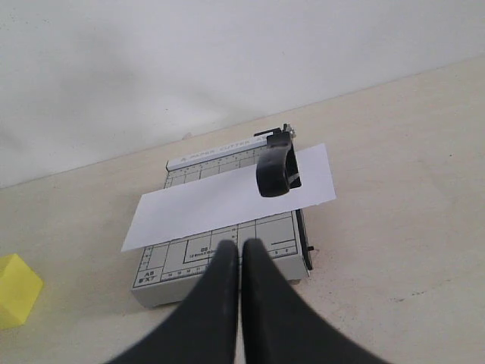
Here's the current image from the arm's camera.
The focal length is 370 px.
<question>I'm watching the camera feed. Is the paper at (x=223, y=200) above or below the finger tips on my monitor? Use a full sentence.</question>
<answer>The paper at (x=223, y=200) appears above the finger tips in the picture.</answer>
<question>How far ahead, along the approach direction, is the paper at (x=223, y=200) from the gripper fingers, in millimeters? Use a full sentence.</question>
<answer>The fingertips would come level with the paper at (x=223, y=200) after a forward move of 302 millimeters.</answer>
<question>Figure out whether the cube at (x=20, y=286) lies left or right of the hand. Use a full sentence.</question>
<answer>For alignment with the cube at (x=20, y=286), the direction of travel is left.</answer>
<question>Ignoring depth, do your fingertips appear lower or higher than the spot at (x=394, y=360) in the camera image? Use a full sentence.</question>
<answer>The fingertips are higher in the camera image.</answer>
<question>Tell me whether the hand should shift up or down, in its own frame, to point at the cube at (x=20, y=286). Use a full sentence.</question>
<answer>For pointing at the cube at (x=20, y=286), the required vertical shift in the end effector's frame is down.</answer>
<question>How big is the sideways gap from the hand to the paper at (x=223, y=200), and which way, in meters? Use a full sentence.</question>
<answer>Lining my fingers up with the paper at (x=223, y=200) takes a sideways move of 0.018 meters to the left.</answer>
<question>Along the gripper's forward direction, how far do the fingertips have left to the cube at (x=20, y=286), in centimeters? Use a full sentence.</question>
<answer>Moving straight along its axis, the tool tip reaches the level of the cube at (x=20, y=286) after 27.5 centimeters.</answer>
